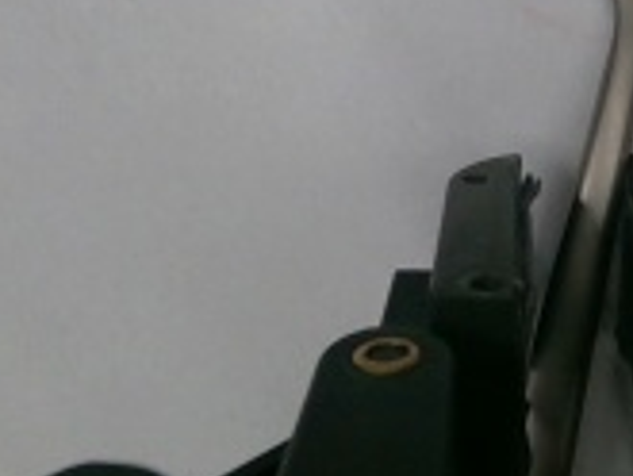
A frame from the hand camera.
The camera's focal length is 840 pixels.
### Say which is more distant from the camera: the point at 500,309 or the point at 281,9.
The point at 281,9.

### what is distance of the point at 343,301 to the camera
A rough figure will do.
118 mm.

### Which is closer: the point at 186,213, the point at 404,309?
The point at 404,309.

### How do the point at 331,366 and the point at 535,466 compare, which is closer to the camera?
The point at 331,366.

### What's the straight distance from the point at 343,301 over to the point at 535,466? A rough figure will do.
34 mm.

